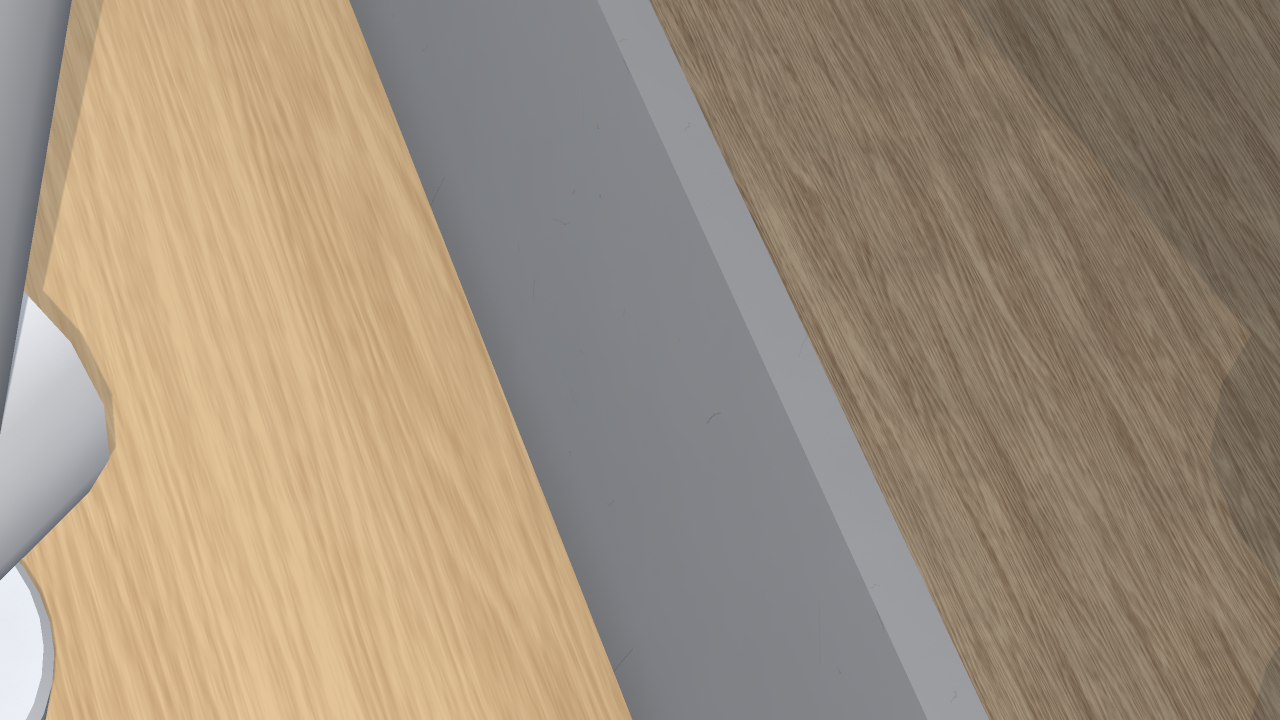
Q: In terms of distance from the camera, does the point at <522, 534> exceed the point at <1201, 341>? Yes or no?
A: No
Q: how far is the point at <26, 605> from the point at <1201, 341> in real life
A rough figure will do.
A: Approximately 1375 mm
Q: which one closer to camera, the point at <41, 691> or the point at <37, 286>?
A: The point at <41, 691>
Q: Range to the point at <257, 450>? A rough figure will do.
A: Approximately 1089 mm
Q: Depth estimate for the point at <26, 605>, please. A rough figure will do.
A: Approximately 978 mm
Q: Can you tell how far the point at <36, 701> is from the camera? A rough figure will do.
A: Approximately 956 mm
